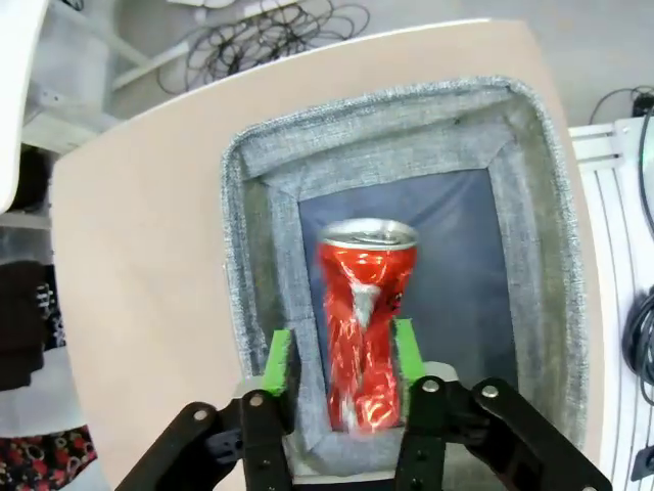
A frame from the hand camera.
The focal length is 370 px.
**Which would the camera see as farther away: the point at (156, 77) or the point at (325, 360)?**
point at (156, 77)

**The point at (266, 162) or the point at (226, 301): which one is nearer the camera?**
point at (266, 162)

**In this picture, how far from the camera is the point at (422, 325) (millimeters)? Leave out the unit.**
284

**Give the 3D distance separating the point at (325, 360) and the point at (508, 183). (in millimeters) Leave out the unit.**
207

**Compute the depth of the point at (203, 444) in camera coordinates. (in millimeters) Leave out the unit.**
91

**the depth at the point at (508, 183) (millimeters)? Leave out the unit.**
266

